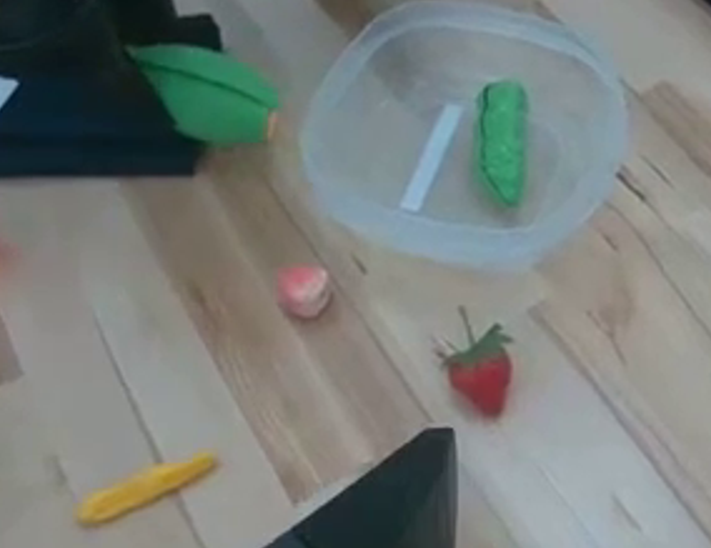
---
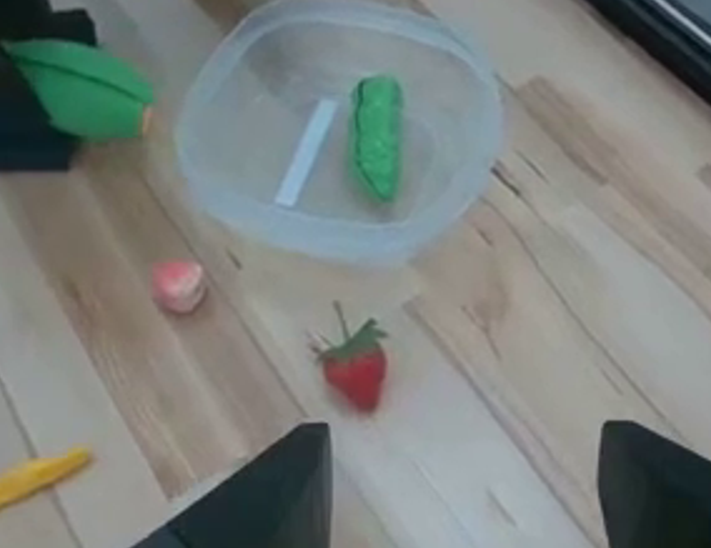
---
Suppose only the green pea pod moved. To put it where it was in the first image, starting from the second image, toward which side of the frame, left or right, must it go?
right

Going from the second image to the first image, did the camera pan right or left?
left

